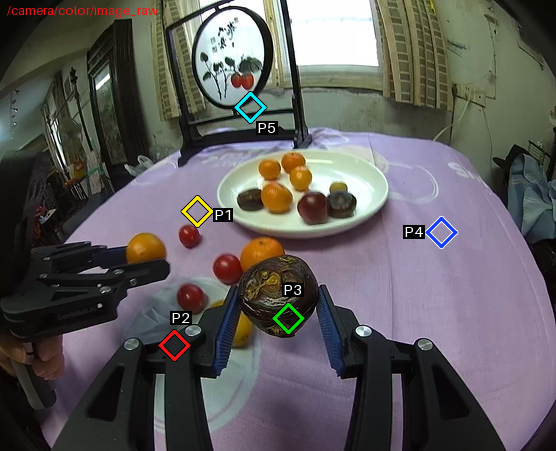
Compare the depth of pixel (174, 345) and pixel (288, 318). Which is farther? Pixel (288, 318)
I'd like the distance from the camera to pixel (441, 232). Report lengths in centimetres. ~22.2 centimeters
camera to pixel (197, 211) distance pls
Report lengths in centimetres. ~33.8 centimeters
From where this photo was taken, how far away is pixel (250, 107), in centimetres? ~104.6 centimeters
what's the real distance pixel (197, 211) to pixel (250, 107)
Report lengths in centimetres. ~98.9 centimeters
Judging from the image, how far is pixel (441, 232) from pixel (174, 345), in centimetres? ~30.0 centimeters
